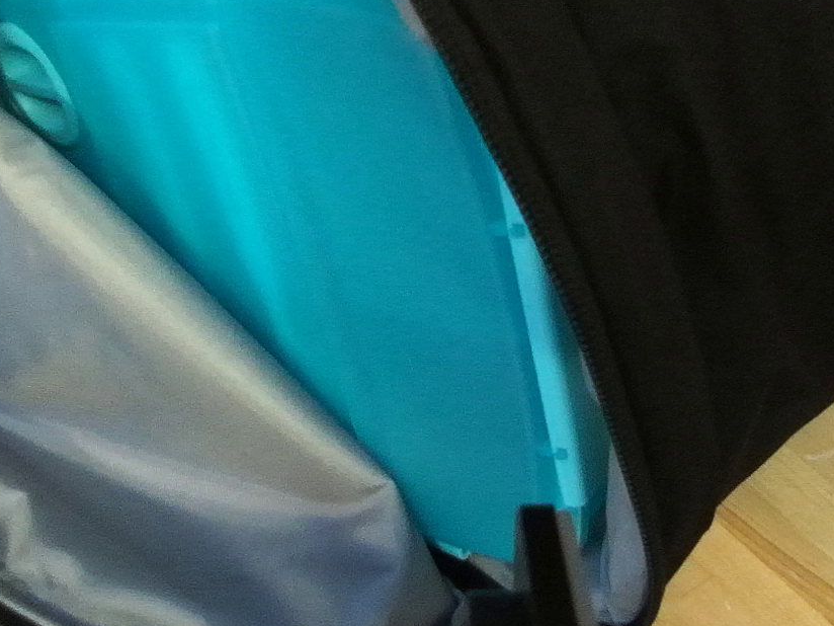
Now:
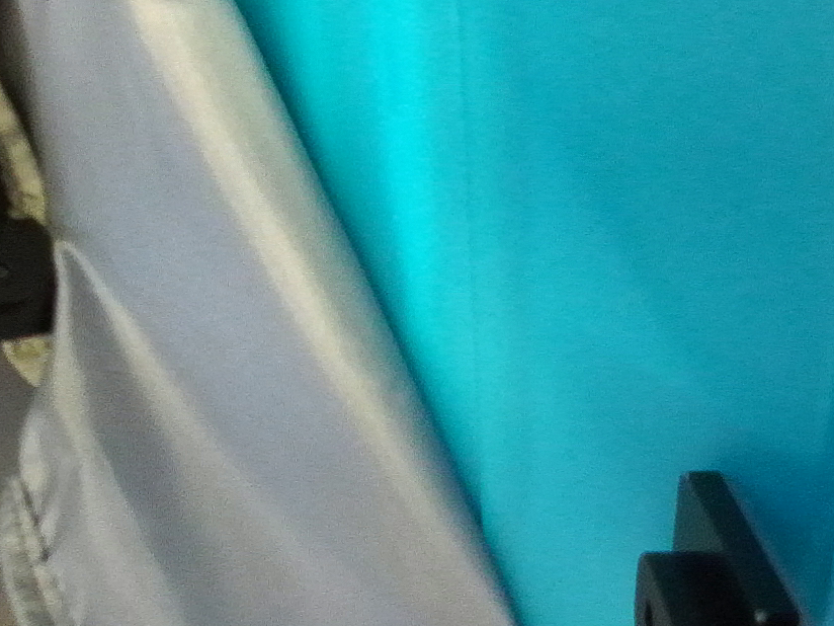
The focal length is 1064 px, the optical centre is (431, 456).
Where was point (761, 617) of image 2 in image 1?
on the gripper
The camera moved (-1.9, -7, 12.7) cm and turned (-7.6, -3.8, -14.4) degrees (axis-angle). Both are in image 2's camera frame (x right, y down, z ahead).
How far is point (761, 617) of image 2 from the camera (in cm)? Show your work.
Match in image 1: it moves with the camera, so can't triangulate
Depth by eye ≈ 12.2 cm
